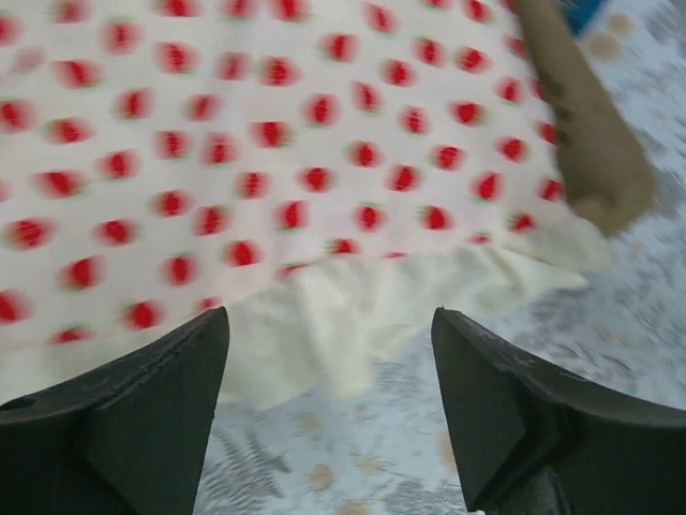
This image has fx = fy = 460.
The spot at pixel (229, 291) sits 260 millimeters from the camera.
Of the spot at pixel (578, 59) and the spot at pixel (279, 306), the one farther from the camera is the spot at pixel (578, 59).
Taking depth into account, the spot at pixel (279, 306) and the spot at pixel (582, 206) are 208 millimeters apart.
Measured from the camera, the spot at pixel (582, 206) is 305 millimeters away.
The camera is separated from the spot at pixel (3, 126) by 241 millimeters.
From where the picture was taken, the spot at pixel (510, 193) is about 289 millimeters away.
